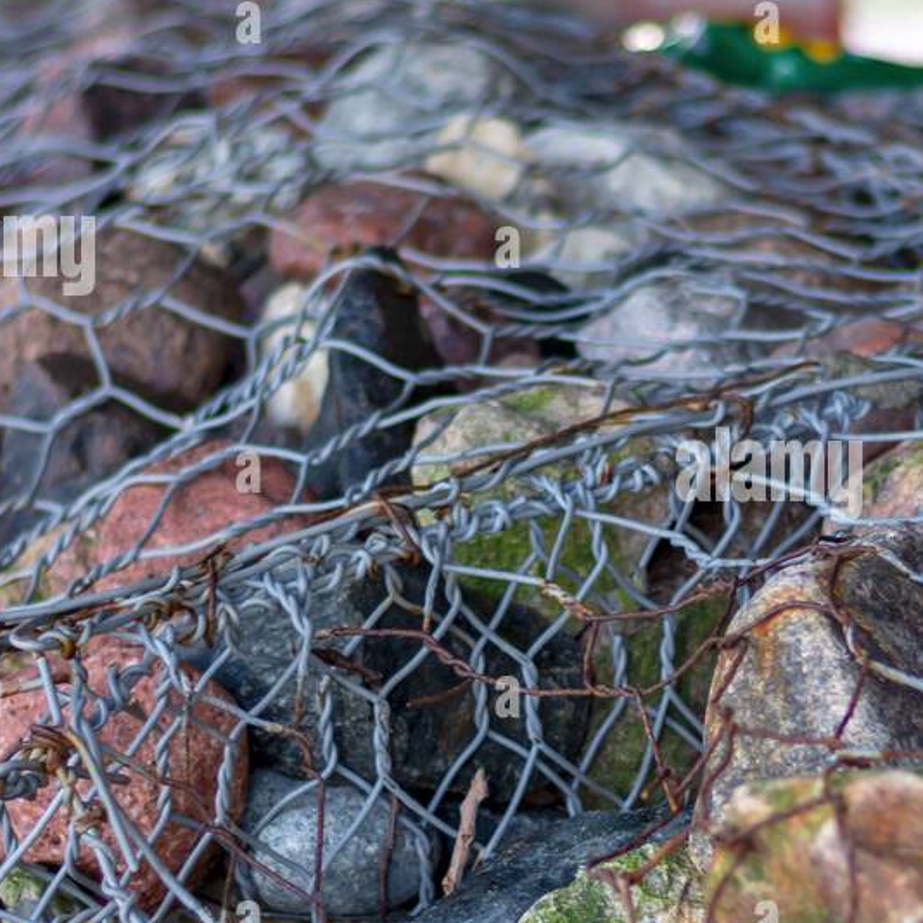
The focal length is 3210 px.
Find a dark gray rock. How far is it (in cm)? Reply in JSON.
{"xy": [388, 683], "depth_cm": 145.5}
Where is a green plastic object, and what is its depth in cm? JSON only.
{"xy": [792, 59], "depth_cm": 233.6}
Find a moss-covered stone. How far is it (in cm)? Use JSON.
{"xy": [903, 873], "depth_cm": 119.1}
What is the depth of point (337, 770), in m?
1.445
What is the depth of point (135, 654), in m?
1.440
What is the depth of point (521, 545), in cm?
151.8
